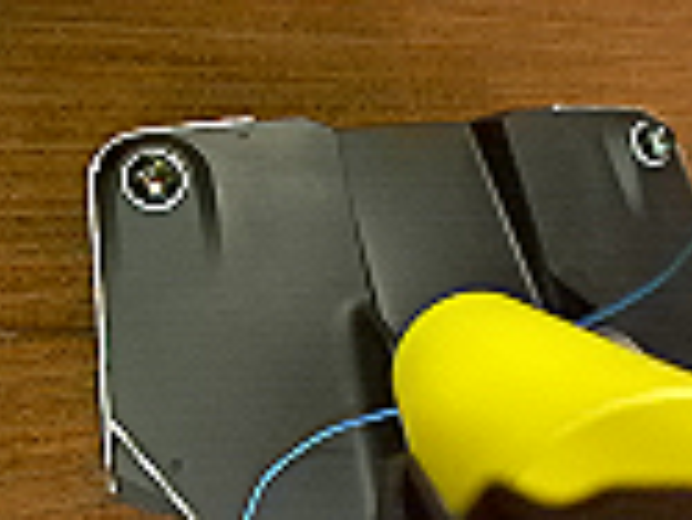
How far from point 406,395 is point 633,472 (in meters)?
0.07

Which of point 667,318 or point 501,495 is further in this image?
point 667,318

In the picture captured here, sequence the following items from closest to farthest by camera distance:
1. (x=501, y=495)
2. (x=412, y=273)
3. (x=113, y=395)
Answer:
(x=501, y=495) < (x=113, y=395) < (x=412, y=273)

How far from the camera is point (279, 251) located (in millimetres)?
438

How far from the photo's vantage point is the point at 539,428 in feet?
0.43

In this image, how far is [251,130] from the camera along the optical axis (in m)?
0.47

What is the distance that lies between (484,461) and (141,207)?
0.37 meters

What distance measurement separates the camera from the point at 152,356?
1.285ft

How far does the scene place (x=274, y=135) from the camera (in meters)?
0.47

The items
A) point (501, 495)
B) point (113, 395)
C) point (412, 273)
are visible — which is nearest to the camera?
point (501, 495)

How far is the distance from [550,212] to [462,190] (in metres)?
0.09

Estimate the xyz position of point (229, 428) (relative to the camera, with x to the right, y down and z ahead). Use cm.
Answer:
(-9.1, 13.2, 38.8)

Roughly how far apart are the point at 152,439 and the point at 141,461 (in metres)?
0.02

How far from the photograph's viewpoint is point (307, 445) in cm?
39.2

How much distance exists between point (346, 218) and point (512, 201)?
196 millimetres

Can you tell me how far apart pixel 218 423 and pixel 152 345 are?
81 millimetres

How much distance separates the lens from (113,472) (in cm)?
37.1

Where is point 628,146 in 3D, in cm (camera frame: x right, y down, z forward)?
(32.0, -12.9, 57.8)

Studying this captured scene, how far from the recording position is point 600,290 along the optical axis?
1.713ft

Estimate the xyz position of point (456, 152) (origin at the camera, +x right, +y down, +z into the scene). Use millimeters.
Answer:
(123, -120, 563)

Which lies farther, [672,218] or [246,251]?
[672,218]

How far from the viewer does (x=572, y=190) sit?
54.7cm

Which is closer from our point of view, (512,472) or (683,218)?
(512,472)
